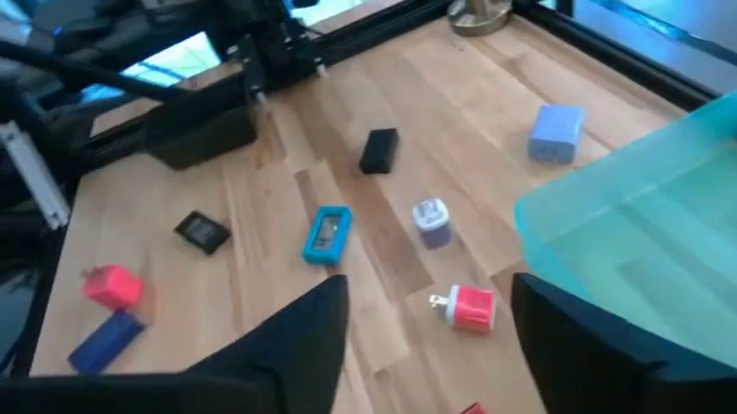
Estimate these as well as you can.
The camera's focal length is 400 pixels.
### Would the translucent green tray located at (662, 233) remain out ahead of the end effector after it moves 10 inches forward?
No

### Is the pink plug further left than the gripper is?
No

### How far does the hand need to go straight ahead to be even with the pink plug? Answer in inches. Reply in plain English.
Along the tool axis, the pink plug sits beyond the tool tip by 6.7 inches.

### Side of the translucent green tray with respect to the end effector: left or right? Reply in plain English.
Compared with the jaws, the translucent green tray is off to the right.

### quick one: wrist camera frame, up or down for the fingers to point at the pink plug
Reply in plain English.
Judging by the wrist camera, the tool tip reaches alignment with the pink plug by moving down.

